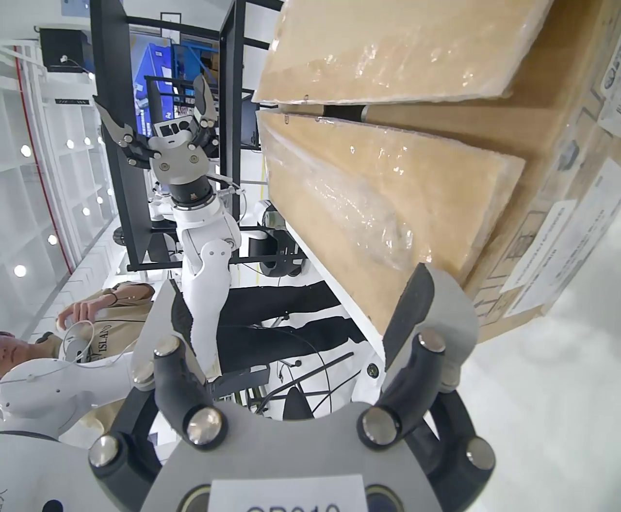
Would you say point (235, 27) is behind point (473, 243), depth-wise, from the camera's view?
yes
Based on this photo, what's the distance between point (473, 243) and point (235, 27) (centimetres)? Digits only.
80.8
Find which of point (513, 214) and point (433, 248) lies farther from the camera.
point (433, 248)
Give me the range from the camera to point (339, 6). Report lengths in centimetres. Digits only.
14.3
How far does point (541, 340) lie from the point of view of this shot (centimetres)? Digits only.
19.7
Judging from the image, how far is point (541, 340) from point (513, 214) (centimetres)? Digits only.
19.6
Camera-to-point (111, 140) range (centimetres)? Digits only.
57.8
